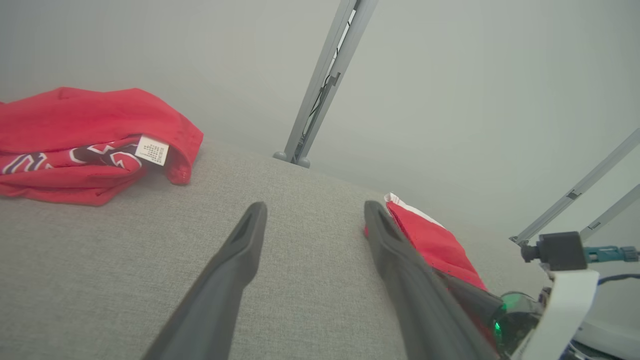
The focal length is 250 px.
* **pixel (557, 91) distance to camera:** 68.9 cm
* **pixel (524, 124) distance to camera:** 73.9 cm
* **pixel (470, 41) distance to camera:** 60.9 cm
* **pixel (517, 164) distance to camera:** 81.7 cm
